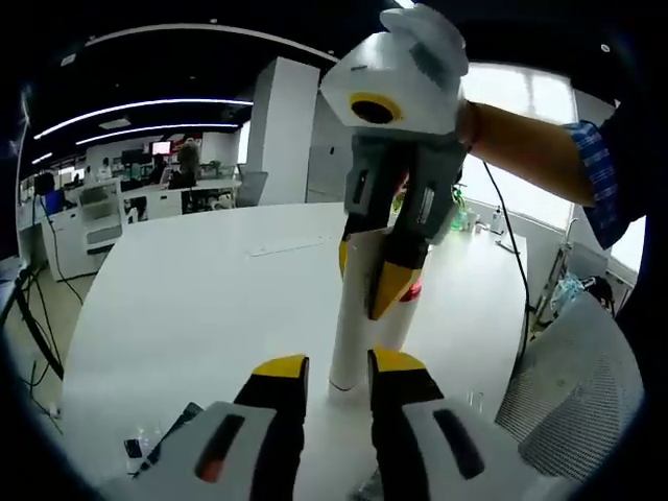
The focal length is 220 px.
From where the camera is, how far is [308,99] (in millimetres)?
2729

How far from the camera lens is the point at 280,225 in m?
0.787

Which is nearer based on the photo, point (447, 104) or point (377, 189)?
point (447, 104)

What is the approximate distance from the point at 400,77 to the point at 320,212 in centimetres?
100.9

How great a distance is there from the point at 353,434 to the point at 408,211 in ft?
0.691

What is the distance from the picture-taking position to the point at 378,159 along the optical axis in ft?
0.472

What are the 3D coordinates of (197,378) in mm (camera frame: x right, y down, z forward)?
(-165, 150, 188)

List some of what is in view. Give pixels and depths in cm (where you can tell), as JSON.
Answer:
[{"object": "white tube", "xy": [353, 313], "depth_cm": 15.5}, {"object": "white table", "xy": [188, 303], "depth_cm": 31.2}, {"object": "red cap", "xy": [413, 291]}, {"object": "grey mesh chair", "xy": [573, 396]}]

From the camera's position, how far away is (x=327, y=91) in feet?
0.310

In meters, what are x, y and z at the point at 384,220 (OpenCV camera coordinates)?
(0.035, -0.023, 0.162)

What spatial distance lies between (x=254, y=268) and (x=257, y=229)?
0.301 meters

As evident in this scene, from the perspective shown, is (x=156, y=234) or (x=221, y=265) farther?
(x=156, y=234)

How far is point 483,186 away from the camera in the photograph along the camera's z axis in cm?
202.2

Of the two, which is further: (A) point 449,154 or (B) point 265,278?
(B) point 265,278

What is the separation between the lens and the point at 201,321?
28.0 cm

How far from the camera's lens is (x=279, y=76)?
7.597 feet

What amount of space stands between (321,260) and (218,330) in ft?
1.051

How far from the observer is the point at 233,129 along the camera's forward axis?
4626 millimetres
